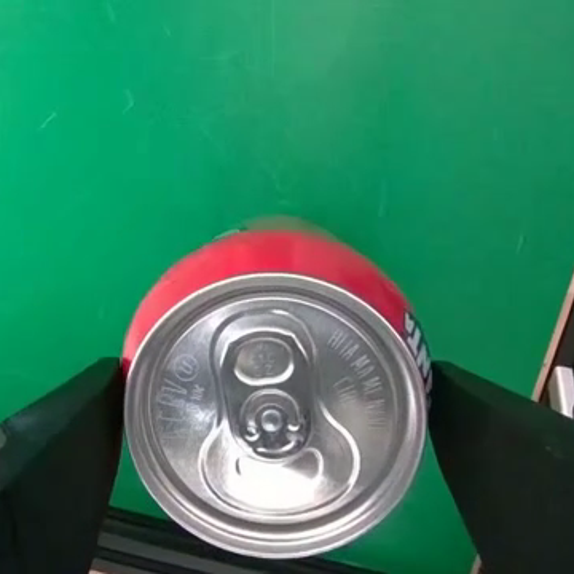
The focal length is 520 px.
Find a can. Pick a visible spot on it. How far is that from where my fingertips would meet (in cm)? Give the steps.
Where the fingertips would meet: pixel (277, 381), depth ≈ 11.0 cm
Can: pixel (276, 356), depth ≈ 9.3 cm
Forward = object depth - fingertip depth = 9.3 - 11.0 = -1.7 cm
Right of the fingertips ≈ -0.2 cm
Down from the fingertips ≈ -0.7 cm
Straight-line distance = sqrt(forward^2 + right^2 + down^2) = sqrt((-1.7)^2 + (-0.2)^2 + (-0.7)^2) = 1.8 cm
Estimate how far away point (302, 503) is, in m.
0.095
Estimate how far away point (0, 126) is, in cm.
20.4
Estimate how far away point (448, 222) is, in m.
0.196
